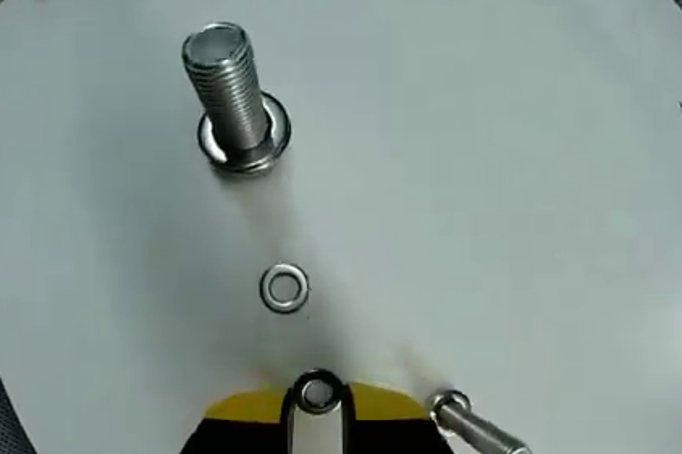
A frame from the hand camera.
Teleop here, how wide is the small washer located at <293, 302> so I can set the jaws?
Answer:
0.7 inches
